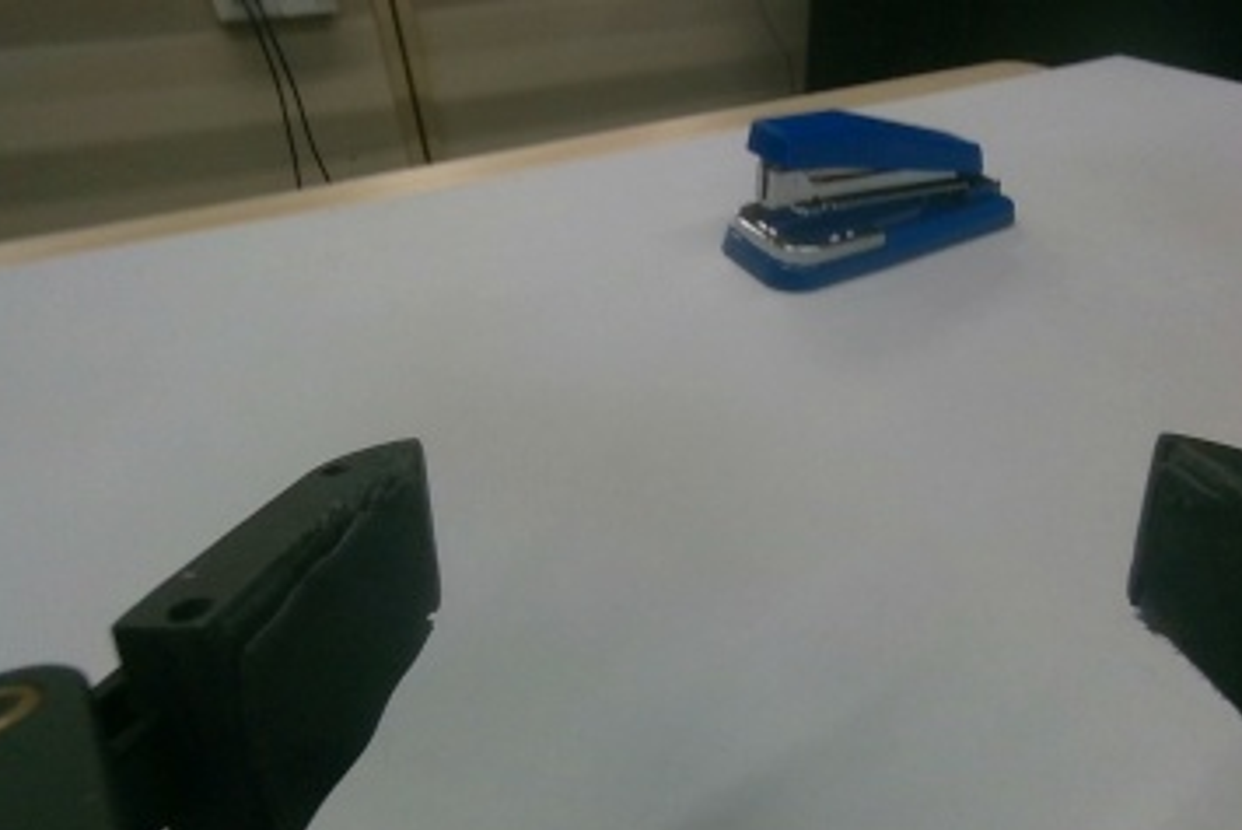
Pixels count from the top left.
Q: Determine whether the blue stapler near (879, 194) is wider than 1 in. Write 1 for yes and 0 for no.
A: 1
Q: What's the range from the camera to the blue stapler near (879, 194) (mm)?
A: approx. 316 mm
